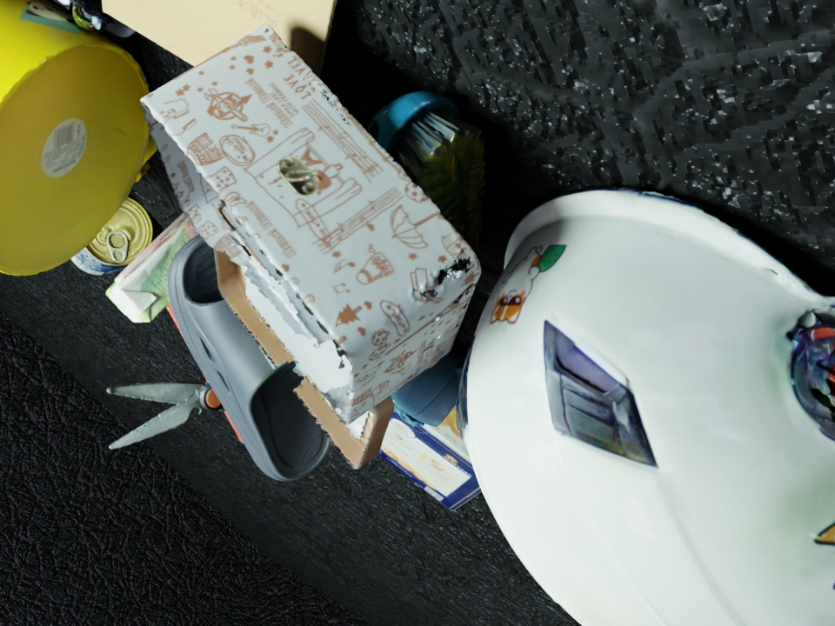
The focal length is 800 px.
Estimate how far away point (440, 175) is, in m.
0.417
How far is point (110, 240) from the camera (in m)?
0.846
